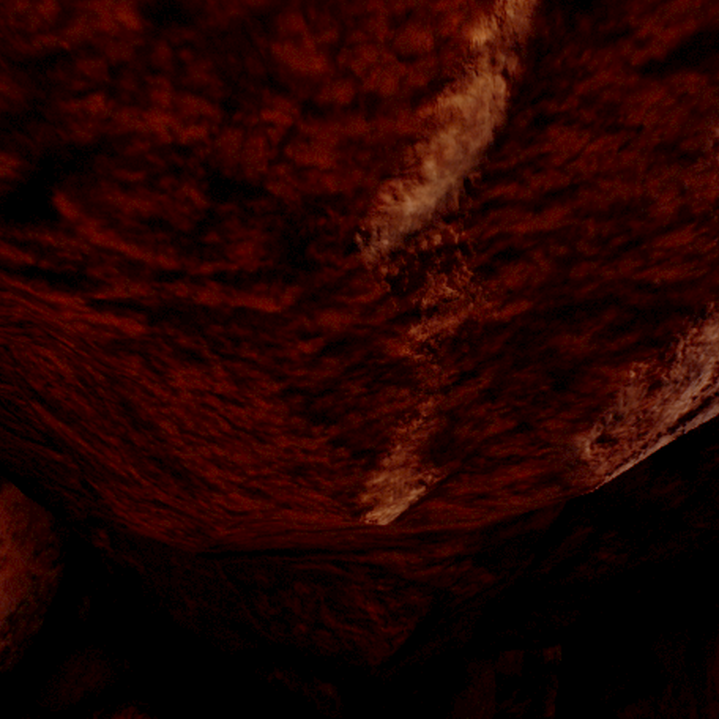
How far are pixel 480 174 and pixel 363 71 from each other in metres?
0.58

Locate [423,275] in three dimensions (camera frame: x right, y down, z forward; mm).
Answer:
(275, -348, 2104)

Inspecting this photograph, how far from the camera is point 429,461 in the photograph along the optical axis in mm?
3003

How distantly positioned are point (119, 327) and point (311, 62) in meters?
1.48

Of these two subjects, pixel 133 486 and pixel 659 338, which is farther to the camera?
pixel 133 486

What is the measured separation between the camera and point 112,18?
150cm

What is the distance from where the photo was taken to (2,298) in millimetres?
2528

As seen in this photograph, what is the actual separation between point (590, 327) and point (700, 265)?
0.60 meters

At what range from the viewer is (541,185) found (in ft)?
6.70

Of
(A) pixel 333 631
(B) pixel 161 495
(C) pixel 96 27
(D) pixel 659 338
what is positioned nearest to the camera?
(C) pixel 96 27

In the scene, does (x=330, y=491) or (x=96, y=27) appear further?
(x=330, y=491)

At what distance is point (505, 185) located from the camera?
6.52 feet

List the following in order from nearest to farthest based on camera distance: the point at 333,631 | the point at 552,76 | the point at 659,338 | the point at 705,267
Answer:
1. the point at 552,76
2. the point at 705,267
3. the point at 659,338
4. the point at 333,631

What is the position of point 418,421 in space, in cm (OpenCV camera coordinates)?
(33, 35, 273)

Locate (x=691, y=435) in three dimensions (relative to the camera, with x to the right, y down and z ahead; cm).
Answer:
(382, 88, 547)

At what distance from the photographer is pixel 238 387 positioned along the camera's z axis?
2.52m

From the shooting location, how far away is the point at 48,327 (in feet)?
8.75

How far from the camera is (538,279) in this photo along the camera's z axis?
7.71ft

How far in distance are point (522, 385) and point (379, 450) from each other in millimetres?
895

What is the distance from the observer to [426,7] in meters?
1.47

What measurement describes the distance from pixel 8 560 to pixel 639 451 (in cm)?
700

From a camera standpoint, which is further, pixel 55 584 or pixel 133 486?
pixel 55 584

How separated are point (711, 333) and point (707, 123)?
4.60ft
